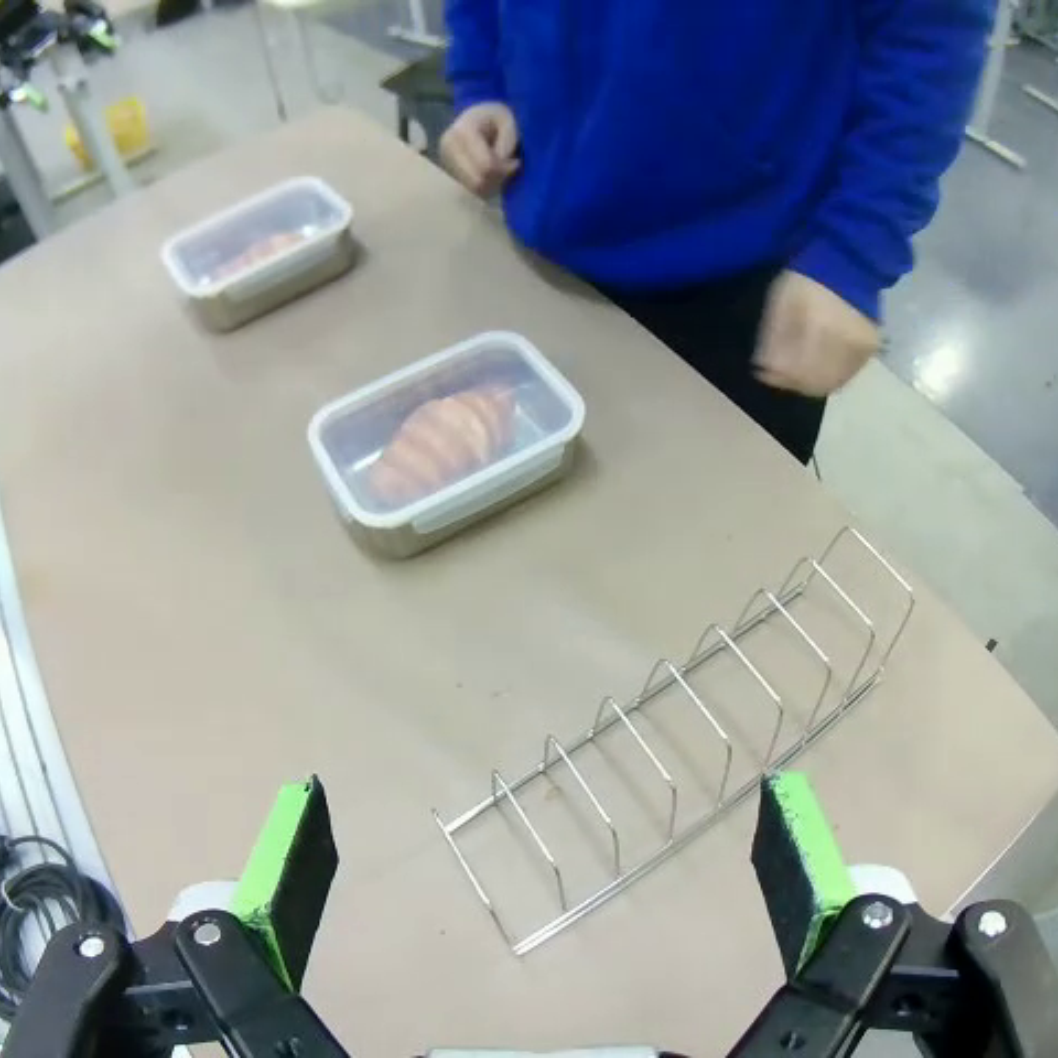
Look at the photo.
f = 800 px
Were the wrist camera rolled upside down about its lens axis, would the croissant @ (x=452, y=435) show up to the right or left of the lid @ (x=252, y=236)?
left

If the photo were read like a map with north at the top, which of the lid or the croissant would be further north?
the lid

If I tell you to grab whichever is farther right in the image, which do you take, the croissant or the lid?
the croissant

